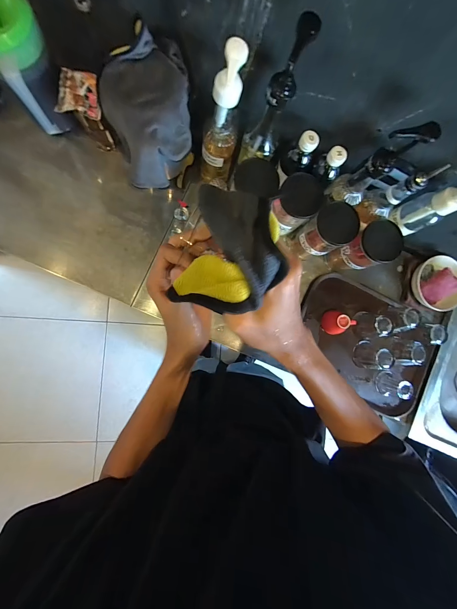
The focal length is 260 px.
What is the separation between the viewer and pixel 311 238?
2.203 feet

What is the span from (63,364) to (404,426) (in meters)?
1.48

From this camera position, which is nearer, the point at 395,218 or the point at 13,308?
the point at 395,218

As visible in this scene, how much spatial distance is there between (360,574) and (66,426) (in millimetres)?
1523

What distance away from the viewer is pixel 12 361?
134.8 cm

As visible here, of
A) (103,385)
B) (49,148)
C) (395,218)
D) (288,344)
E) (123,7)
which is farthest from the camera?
(103,385)

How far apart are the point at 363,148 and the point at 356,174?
0.05 m

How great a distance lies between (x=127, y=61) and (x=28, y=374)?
58.02 inches

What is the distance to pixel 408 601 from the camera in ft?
0.80

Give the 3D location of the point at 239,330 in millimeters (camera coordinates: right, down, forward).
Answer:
(9, 21, 219)

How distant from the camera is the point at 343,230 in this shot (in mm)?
571

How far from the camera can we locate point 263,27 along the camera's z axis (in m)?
0.39

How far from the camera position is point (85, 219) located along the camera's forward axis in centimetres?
65.2

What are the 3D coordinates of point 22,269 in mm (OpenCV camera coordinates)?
(-1079, -182, 1385)

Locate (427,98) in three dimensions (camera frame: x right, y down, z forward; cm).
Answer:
(29.2, -30.2, 38.7)

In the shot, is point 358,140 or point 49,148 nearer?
point 358,140

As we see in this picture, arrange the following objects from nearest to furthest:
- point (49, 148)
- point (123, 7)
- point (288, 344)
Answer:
point (288, 344) → point (123, 7) → point (49, 148)

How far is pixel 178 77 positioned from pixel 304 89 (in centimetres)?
21.7

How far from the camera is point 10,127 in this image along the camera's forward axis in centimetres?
65.8

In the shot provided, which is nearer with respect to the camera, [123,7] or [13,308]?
[123,7]

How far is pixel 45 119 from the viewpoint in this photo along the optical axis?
1.780 feet

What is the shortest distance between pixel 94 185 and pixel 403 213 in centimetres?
74.2

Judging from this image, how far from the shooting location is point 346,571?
280 millimetres
